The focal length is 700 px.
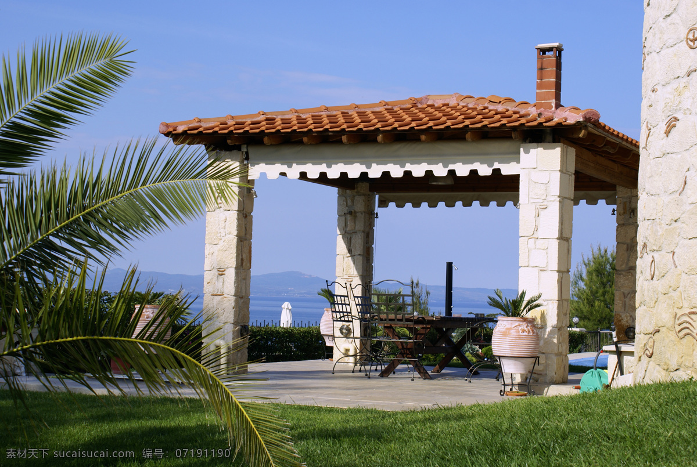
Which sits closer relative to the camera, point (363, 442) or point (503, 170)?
point (363, 442)

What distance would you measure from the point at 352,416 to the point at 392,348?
7.00 meters

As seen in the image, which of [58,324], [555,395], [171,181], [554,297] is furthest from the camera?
[554,297]

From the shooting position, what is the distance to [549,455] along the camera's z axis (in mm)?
3914

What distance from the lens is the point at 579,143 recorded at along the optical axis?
27.9ft

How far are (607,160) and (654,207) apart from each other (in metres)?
4.68

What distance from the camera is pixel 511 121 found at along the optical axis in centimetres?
783

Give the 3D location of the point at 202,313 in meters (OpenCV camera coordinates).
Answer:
(-0.74, 0.41, 3.58)

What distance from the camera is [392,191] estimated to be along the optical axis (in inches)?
478

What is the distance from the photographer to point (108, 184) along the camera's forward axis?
3.91 meters

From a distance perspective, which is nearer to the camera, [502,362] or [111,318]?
[111,318]

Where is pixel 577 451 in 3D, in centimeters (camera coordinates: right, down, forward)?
(127, 121, 391)

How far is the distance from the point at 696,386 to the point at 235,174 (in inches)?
130

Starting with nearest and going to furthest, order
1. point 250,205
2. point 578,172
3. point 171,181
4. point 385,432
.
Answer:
point 171,181
point 385,432
point 250,205
point 578,172

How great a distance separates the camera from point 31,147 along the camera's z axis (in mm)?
4113

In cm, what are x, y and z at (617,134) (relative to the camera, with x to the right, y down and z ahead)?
(328, -120, 859)

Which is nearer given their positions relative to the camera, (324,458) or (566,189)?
(324,458)

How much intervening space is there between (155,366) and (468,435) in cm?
225

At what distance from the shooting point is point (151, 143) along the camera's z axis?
402 centimetres

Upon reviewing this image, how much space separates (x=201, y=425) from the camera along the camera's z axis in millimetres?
5562

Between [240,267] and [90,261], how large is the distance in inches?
212

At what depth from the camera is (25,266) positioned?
375 cm

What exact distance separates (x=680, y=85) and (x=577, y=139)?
2.91m
